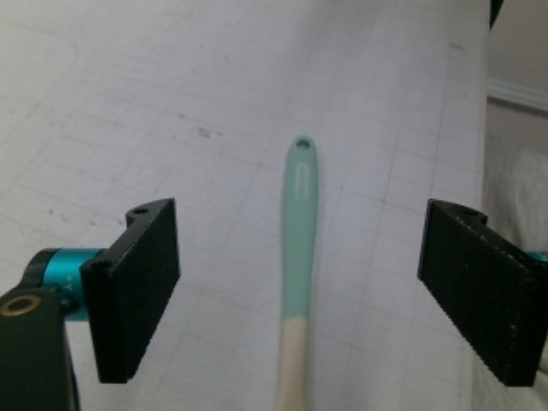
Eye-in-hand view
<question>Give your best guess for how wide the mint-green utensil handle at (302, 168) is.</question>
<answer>1.7 cm</answer>
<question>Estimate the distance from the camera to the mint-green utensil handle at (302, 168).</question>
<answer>20.6 cm</answer>
